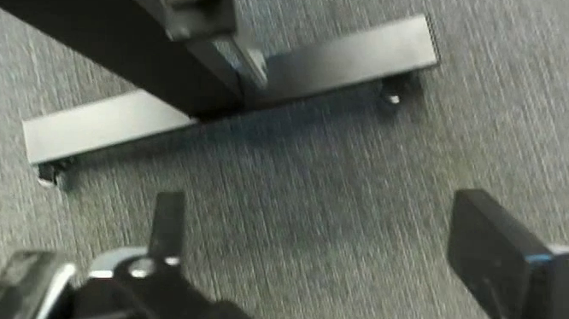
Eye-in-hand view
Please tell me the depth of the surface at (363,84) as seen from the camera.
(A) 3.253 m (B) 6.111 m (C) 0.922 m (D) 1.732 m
C
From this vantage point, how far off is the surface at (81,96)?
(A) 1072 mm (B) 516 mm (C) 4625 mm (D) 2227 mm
A
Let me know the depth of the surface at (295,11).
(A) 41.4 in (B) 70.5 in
A
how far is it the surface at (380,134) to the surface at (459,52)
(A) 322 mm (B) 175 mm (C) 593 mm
B
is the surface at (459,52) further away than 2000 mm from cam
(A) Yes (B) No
B
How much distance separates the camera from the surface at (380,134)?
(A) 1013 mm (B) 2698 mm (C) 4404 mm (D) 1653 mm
A
